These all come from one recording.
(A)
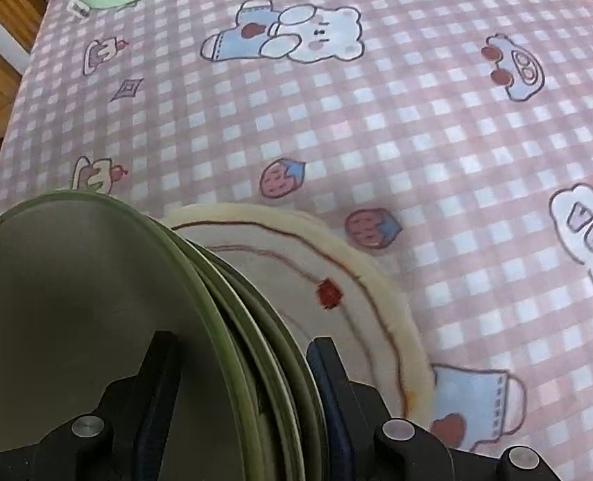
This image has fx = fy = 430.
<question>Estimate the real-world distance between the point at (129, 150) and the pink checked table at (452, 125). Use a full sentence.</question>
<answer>The distance from the point at (129, 150) to the pink checked table at (452, 125) is 234 mm.</answer>
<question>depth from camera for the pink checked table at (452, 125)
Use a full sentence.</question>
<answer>The pink checked table at (452, 125) is at a depth of 262 mm.</answer>
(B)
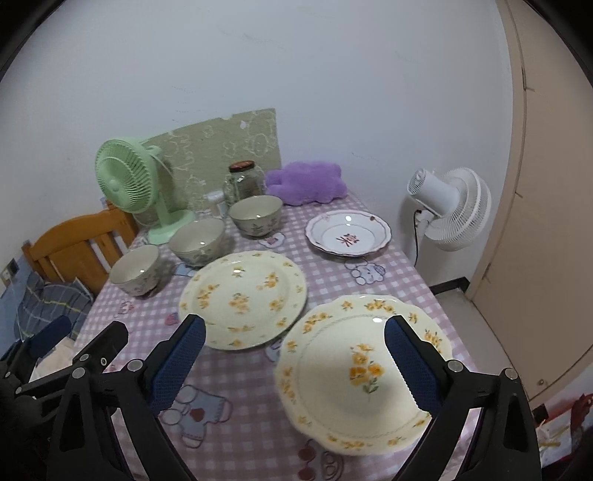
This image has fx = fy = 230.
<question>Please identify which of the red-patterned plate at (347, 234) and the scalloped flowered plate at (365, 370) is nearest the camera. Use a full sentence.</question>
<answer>Between the red-patterned plate at (347, 234) and the scalloped flowered plate at (365, 370), the lens is nearest to the scalloped flowered plate.</answer>
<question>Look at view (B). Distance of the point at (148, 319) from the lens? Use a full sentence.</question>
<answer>Along the camera's viewing axis, the point at (148, 319) is 344 mm out.</answer>
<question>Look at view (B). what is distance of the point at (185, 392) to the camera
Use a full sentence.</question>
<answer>The estimated depth of the point at (185, 392) from the camera is 238 mm.</answer>
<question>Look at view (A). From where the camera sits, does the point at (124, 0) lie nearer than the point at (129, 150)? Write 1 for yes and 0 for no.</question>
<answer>0</answer>
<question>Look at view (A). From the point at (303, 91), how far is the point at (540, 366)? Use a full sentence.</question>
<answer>Going straight from the point at (303, 91) to the point at (540, 366) covers 234 mm.</answer>
